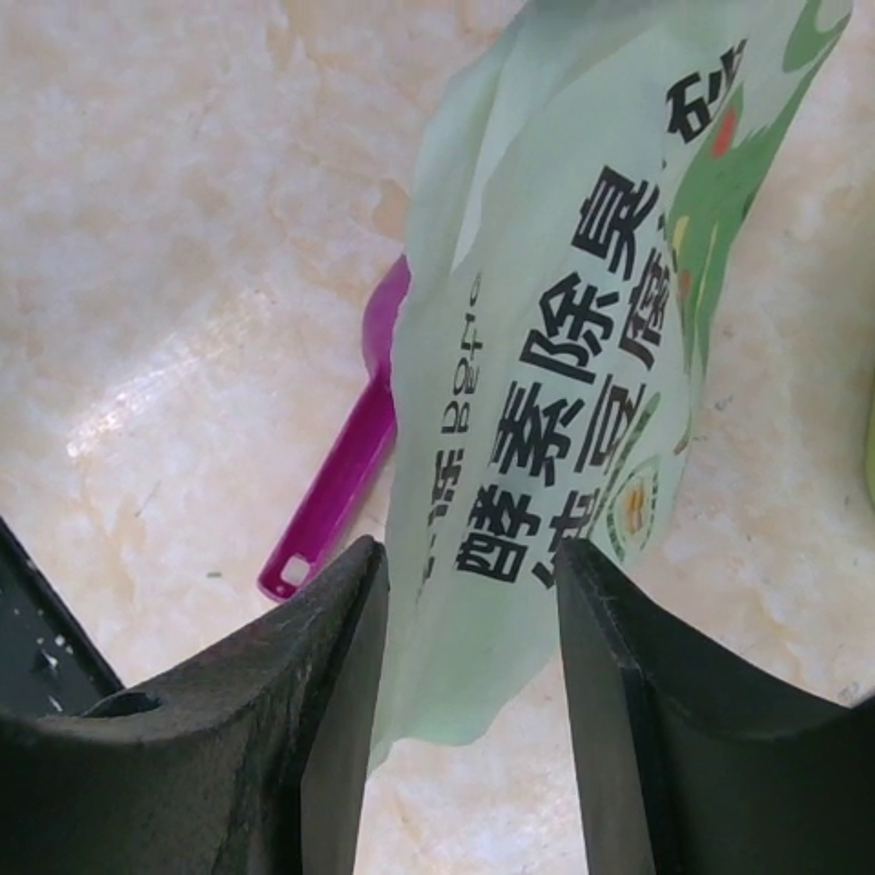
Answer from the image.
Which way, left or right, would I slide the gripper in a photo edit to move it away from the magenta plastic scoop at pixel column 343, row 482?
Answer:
Right
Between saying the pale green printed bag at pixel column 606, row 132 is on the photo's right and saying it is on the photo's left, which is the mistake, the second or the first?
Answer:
The second
